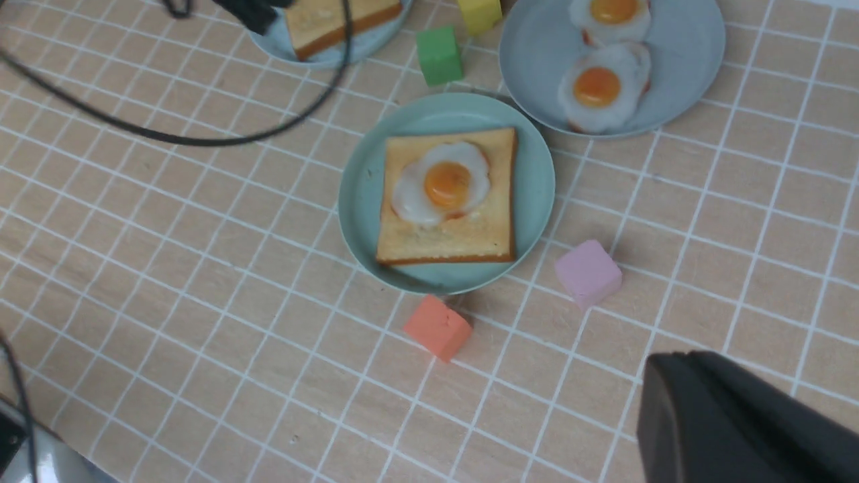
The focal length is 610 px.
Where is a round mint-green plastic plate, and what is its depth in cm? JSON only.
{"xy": [445, 113], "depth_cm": 55.0}
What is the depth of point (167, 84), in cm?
65.7
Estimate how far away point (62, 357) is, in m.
0.56
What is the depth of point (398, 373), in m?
0.48
